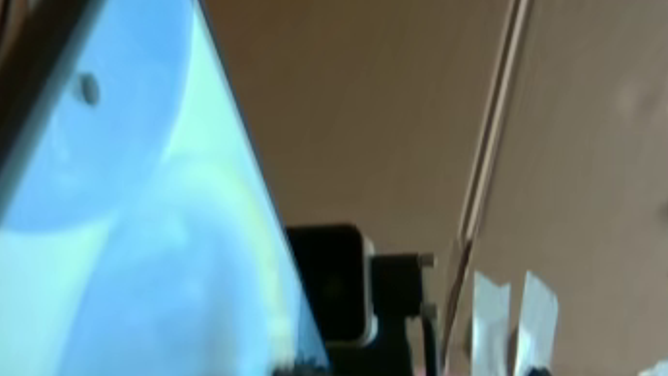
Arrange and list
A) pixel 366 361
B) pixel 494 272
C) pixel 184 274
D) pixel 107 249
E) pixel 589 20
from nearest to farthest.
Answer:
pixel 107 249 < pixel 184 274 < pixel 366 361 < pixel 589 20 < pixel 494 272

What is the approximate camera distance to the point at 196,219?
9.6cm

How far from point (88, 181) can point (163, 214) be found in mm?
19

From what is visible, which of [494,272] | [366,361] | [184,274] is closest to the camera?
[184,274]

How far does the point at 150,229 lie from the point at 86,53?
2.6 centimetres

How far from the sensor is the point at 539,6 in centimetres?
84.9

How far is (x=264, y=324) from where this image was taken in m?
0.13

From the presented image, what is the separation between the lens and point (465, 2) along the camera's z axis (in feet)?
2.80

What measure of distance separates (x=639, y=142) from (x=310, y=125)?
426 mm

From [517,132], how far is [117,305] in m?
0.86

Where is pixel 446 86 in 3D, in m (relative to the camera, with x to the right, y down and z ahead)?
(0.147, -0.136, 0.880)

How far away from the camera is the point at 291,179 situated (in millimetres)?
930

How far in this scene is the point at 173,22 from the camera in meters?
0.09

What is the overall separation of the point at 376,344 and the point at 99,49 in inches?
6.77

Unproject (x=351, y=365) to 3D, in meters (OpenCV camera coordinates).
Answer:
(0.005, 0.060, 0.218)

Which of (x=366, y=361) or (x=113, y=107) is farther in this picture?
(x=366, y=361)

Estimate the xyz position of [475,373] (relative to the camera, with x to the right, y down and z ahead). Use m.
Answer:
(0.208, 0.279, 0.992)

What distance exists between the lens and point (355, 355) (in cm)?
22.0

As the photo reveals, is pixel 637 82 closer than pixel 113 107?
No

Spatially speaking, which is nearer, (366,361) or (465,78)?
(366,361)

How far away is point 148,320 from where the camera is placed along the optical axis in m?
0.08

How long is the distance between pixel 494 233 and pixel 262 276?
839mm

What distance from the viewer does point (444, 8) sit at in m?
0.86
